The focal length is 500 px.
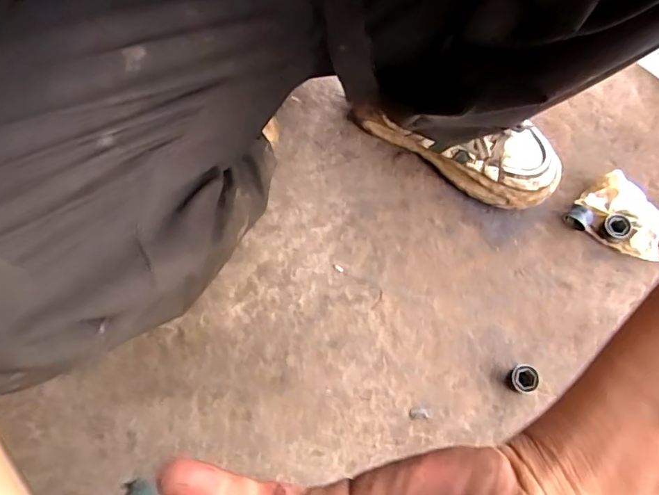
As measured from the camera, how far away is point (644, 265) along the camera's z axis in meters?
0.58

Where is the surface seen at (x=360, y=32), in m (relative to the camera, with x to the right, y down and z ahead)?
(0.024, -0.164, 0.382)

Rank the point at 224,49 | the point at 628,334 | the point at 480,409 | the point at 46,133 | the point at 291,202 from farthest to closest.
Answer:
the point at 291,202 > the point at 480,409 > the point at 224,49 > the point at 46,133 > the point at 628,334

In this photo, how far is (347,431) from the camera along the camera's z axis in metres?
0.54

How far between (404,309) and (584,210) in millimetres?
241

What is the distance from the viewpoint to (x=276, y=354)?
569 mm

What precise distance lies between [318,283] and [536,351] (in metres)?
0.26

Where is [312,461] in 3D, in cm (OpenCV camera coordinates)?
(-1.7, 22.4, 53.0)

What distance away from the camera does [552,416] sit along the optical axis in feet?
0.62

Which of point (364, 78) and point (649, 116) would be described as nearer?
point (364, 78)

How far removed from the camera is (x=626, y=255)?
0.57 meters

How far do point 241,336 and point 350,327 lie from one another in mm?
125

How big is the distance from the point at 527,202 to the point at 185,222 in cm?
41.8

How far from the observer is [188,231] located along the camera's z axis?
1.003ft

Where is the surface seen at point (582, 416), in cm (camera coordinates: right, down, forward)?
(9.3, 6.2, 17.8)

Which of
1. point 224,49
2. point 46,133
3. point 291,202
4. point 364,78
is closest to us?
point 46,133

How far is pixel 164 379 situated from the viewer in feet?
1.88

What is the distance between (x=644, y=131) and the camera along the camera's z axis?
646 millimetres

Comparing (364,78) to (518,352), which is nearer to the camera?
(364,78)

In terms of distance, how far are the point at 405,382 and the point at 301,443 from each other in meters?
0.13

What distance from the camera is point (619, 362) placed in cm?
18.3

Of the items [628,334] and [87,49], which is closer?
[628,334]

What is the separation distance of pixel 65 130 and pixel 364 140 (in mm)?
438
